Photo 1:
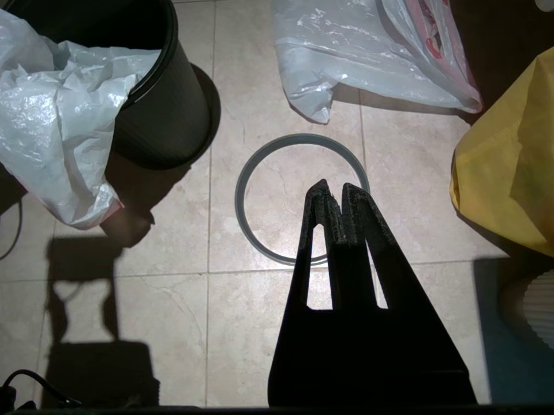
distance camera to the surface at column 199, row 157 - 0.73 metres.
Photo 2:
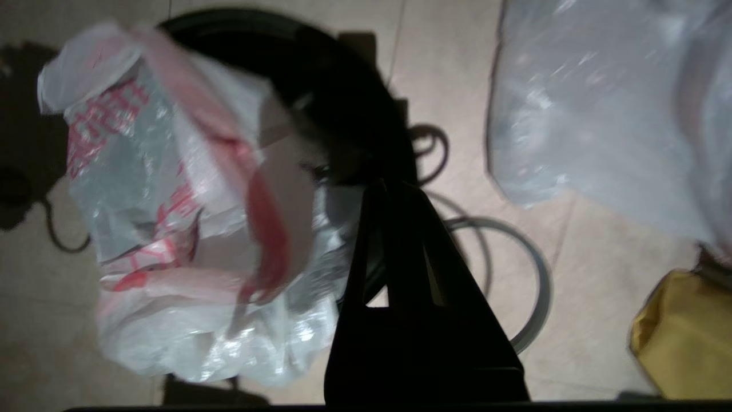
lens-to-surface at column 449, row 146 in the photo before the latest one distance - 0.68 metres.
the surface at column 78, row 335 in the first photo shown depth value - 0.69 metres.
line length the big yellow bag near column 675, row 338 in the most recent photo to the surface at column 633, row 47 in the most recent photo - 0.40 metres.
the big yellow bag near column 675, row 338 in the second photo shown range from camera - 0.51 metres.
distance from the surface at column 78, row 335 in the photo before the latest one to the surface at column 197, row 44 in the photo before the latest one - 0.61 metres.
